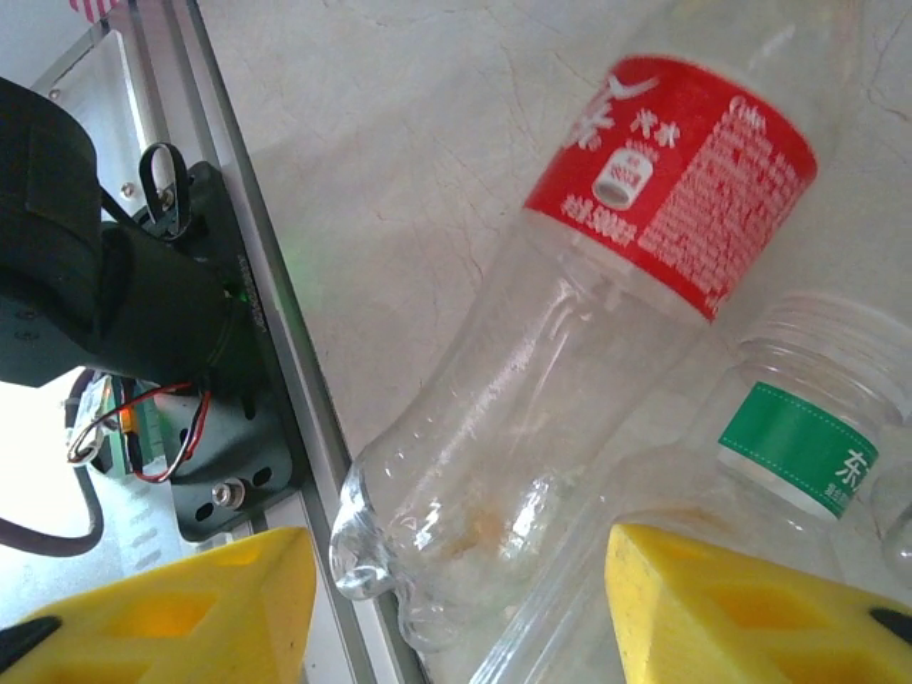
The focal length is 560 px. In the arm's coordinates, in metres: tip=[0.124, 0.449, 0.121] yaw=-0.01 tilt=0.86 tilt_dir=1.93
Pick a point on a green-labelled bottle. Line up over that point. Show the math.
Green-labelled bottle: at (791, 449)
Where the gripper would land: (583, 544)
Error right in the image ~ 0.059 m
Error up in the image ~ 0.021 m
Image right, in the arm's axes = (cos(yaw), sin(yaw)) = (cos(-0.01), sin(-0.01)) = (1.000, -0.010)
Image up, in the arm's axes = (-sin(yaw), cos(yaw)) = (0.010, 1.000)
Move = error right * image right + error up * image up = 0.059 * (1.000, -0.010) + 0.021 * (0.010, 1.000) = (0.059, 0.020) m
Goal = tip + move = (0.124, 0.449) + (0.059, 0.020) = (0.183, 0.469) m
Length of the move = sqrt(0.059**2 + 0.020**2) = 0.062 m
Lined up already (within 0.02 m)? 0.062 >= 0.02, so no
